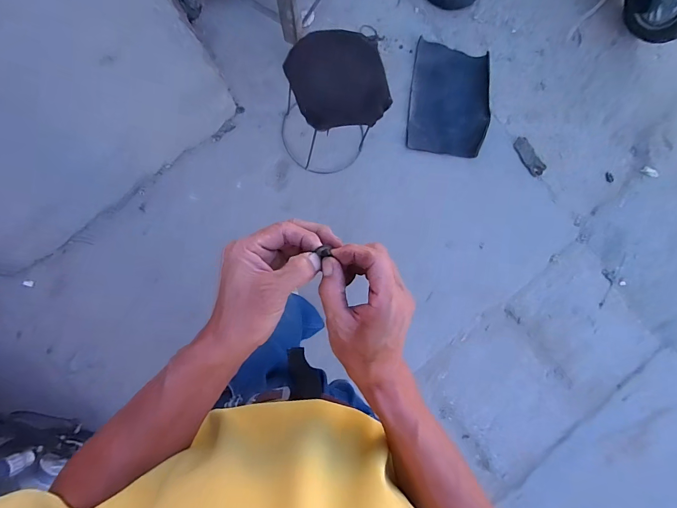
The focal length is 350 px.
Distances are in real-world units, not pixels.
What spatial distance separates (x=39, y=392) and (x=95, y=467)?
1134 millimetres

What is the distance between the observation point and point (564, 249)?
1.507m

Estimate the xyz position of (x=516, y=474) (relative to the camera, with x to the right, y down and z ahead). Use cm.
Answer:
(72.1, 89.4, 143.4)

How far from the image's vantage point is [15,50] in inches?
47.85

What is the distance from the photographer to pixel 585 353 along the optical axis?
59.28 inches

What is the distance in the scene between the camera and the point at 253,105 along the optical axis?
147.4cm

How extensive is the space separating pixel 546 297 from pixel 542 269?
0.122 m

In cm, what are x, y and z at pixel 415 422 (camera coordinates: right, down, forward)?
(7.3, 15.9, 33.5)

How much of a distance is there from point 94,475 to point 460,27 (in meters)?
1.803

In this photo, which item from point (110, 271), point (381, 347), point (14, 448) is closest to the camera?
point (381, 347)

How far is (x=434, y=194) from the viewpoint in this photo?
1.483m

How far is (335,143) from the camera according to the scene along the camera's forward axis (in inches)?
55.49

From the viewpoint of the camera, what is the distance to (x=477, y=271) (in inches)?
58.25

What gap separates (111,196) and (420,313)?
133.3 cm

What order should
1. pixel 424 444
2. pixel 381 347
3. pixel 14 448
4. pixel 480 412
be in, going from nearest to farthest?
pixel 381 347, pixel 424 444, pixel 14 448, pixel 480 412

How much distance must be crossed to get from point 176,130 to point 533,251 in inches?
61.57

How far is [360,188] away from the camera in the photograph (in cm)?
146.1

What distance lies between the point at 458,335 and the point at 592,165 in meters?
0.928

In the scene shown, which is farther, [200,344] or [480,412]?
[480,412]

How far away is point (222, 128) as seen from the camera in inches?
55.24

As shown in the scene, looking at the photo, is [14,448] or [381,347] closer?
[381,347]

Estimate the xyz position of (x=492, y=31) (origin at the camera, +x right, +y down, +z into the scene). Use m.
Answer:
(0.652, -0.942, 1.503)

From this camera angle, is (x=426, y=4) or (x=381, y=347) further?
(x=426, y=4)
